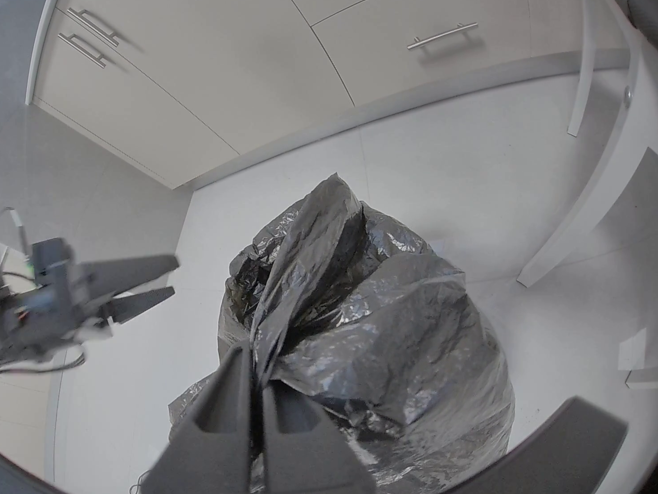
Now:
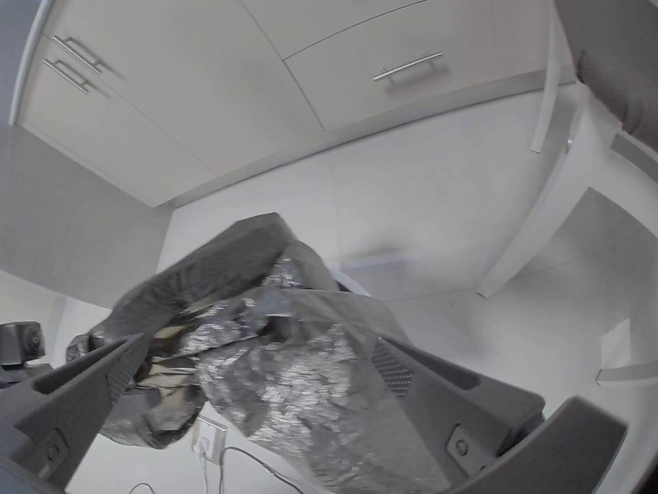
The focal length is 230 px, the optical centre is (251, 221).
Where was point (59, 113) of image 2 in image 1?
[76, 91]
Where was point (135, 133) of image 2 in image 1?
[153, 109]
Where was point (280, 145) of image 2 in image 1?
[306, 120]
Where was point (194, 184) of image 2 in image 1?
[215, 164]
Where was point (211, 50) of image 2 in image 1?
[234, 16]
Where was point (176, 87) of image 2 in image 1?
[197, 58]
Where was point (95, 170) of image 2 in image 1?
[113, 150]
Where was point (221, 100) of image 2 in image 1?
[244, 72]
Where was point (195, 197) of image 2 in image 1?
[215, 178]
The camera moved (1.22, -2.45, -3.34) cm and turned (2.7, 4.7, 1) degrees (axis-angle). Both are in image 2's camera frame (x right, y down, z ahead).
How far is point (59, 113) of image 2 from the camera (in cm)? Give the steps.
Same point in image 1: (76, 91)
Lens distortion: too large to triangulate
Estimated depth ≈ 51.8 cm
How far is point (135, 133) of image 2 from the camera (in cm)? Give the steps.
Same point in image 1: (153, 109)
Lens distortion: too large to triangulate
Estimated depth ≈ 59.5 cm
